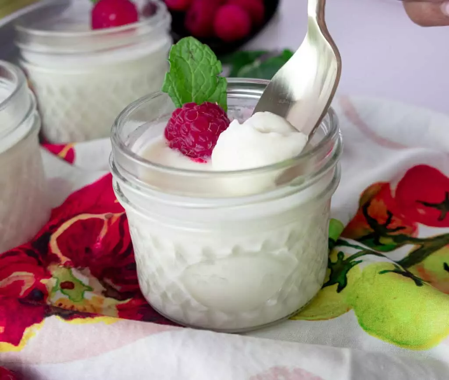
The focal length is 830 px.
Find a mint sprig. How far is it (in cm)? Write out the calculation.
Pixel: (194, 75)
Endpoints: (177, 43), (225, 110)
Span in pixels = √((225 − 177)² + (110 − 43)²) = 82 px
Real span ≈ 2.8 cm
Depth = focal length × real span ÷ span in pixels = 830 × 2.8 ÷ 82 = 28.3 cm
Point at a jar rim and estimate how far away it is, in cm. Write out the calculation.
Pixel: (219, 173)
Endpoints: (111, 138), (333, 138)
Span in pixels = 333 − 111 = 222 px
Real span ≈ 6.8 cm
Depth = focal length × real span ÷ span in pixels = 830 × 6.8 ÷ 222 = 25.4 cm
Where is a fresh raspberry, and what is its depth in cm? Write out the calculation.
Pixel: (196, 129)
Endpoints: (170, 147), (223, 110)
Span in pixels = √((223 − 170)² + (147 − 110)²) = 65 px
Real span ≈ 2.0 cm
Depth = focal length × real span ÷ span in pixels = 830 × 2.0 ÷ 65 = 25.5 cm
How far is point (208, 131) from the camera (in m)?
0.26
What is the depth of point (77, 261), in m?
0.30
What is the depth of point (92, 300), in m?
0.28
